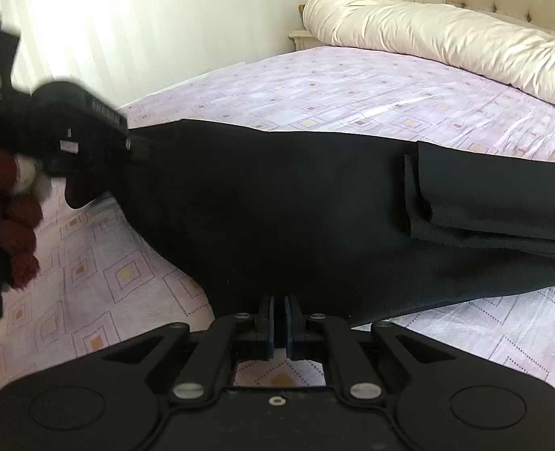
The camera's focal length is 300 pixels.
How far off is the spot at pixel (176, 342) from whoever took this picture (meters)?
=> About 0.078m.
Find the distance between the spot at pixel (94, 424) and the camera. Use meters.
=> Depth: 0.041m.
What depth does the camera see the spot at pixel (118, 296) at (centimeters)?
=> About 17.6cm.
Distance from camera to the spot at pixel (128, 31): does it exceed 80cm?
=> yep
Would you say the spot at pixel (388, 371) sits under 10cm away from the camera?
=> yep
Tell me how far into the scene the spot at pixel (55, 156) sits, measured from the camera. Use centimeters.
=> It's roughly 16.2cm from the lens.
